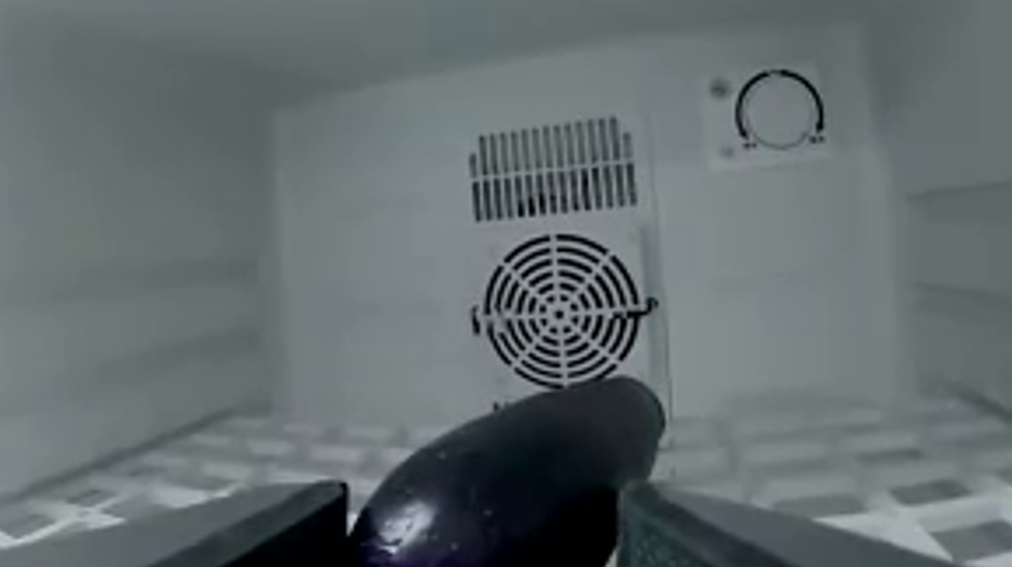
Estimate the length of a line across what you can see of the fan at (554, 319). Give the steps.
Actual span ≈ 8.1 cm
Edge pixels: (507, 367), (619, 256)
Span in pixels = sqrt((619 - 507)^2 + (367 - 256)^2) = 158 px
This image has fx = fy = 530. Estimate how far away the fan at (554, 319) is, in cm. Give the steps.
Depth = focal length * actual span / span in pixels = 530 * 8.1 / 158 = 27.2 cm
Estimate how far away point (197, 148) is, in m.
0.26
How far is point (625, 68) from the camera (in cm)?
26.3
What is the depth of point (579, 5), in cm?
22.3
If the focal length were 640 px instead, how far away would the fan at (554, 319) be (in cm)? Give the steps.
Depth = focal length * actual span / span in pixels = 640 * 8.1 / 158 = 32.8 cm
